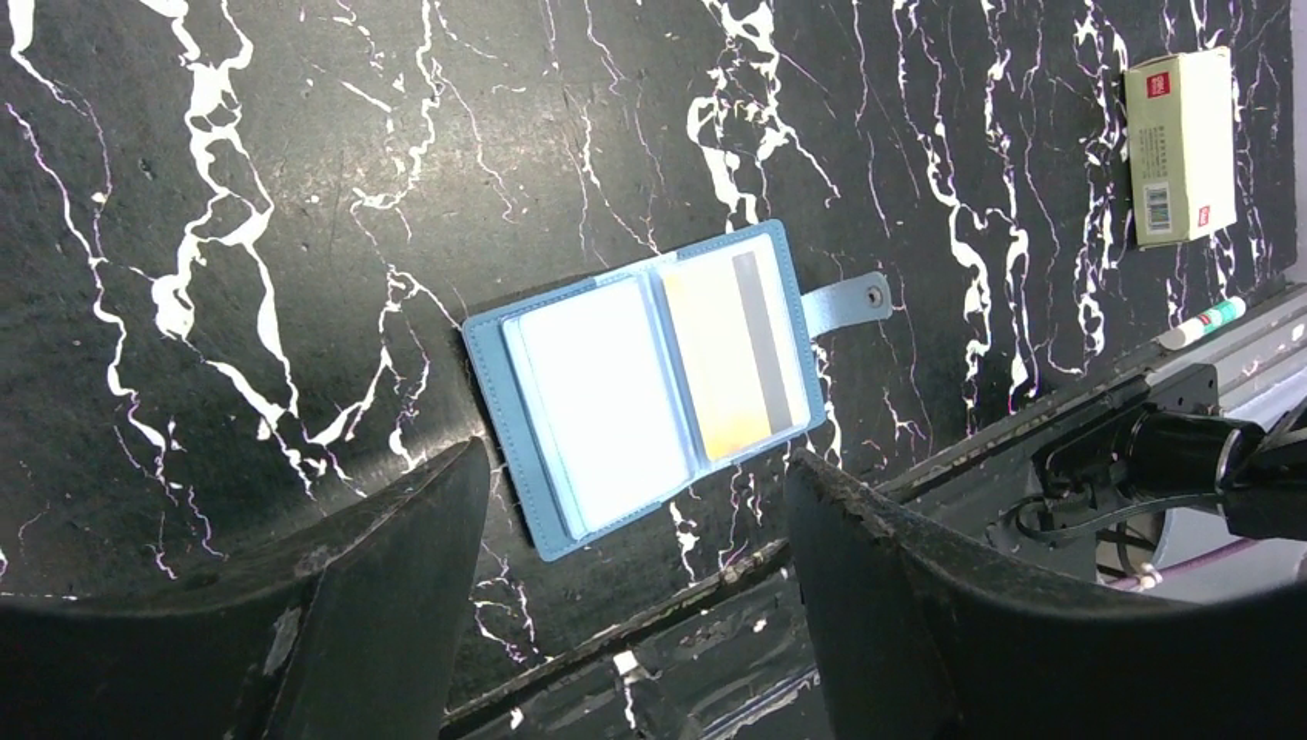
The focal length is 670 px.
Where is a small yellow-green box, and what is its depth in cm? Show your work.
Position in the image: (1179, 147)
Edge pixels: (1175, 54), (1189, 240)
Size in the image = sqrt((1189 - 1175)^2 + (240 - 54)^2) = 187 px
Real size ≈ 11.2 cm
Depth = focal length * real size / size in the image = 670 * 11.2 / 187 = 40.1 cm
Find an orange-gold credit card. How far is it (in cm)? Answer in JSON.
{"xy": [726, 364], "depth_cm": 29.9}
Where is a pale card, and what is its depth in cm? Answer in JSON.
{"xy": [595, 400], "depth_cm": 27.3}
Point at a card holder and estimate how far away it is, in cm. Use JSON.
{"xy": [661, 384], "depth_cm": 28.6}
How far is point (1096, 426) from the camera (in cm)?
43.6
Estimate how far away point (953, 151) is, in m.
0.362
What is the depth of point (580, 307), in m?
0.265
